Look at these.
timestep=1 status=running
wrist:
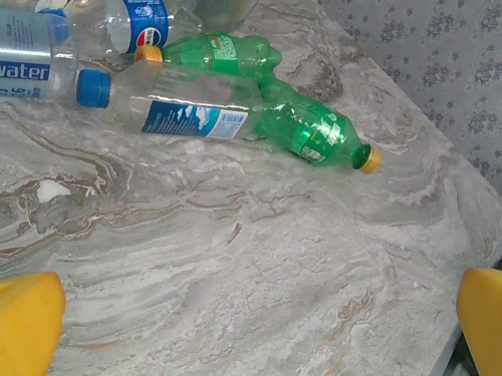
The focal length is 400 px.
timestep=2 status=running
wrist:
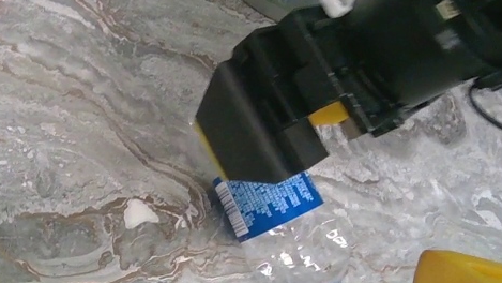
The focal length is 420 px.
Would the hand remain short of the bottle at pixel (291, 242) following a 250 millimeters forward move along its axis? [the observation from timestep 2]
No

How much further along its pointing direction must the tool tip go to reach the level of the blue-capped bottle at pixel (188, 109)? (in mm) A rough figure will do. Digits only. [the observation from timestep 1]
247

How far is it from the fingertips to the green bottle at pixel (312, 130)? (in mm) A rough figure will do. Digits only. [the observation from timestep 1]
316

